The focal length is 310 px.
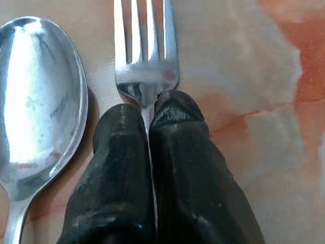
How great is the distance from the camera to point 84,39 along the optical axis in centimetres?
12.3

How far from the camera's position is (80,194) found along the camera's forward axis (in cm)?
6.6

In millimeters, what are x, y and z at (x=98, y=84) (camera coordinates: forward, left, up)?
(115, 24, 14)

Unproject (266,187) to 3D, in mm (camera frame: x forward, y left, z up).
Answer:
(99, -32, -20)

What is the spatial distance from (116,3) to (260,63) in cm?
6.4

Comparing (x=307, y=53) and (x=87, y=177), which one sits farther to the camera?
(x=307, y=53)

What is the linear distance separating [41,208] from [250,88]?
8.2 centimetres

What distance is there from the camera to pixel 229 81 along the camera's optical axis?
0.117 m

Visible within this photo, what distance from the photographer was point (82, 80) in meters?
0.112

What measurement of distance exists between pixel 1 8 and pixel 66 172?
89 millimetres

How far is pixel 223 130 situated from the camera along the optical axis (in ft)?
0.354

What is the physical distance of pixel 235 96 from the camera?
11.4cm

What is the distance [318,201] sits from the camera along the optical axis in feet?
0.317

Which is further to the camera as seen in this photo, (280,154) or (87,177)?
(280,154)

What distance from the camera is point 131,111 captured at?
97mm

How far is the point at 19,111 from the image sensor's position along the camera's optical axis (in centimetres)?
10.7

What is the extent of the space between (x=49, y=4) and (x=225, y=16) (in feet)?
0.247

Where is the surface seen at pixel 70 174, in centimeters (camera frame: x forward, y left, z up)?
(9.9, 3.0, -1.7)

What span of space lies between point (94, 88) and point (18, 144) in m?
0.033

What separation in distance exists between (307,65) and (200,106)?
43mm
